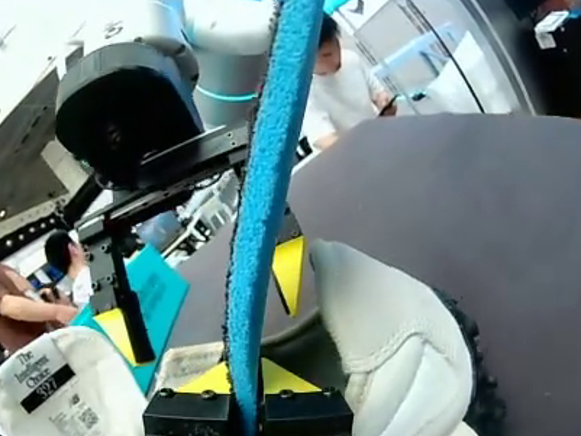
Q: Point [344, 119] closer than 0.6m to the lens?
A: nope
Q: Point [403, 293] closer than 0.2m to the lens?
A: yep
Q: Point [39, 64] closer than 8m to the lens?
A: yep
Q: Point [394, 400] closer than 0.2m to the lens?
A: yep
Q: Point [484, 346] closer than 0.31m to the lens?
A: yep
Q: Point [258, 35] closer than 0.5m to the lens?
A: yep
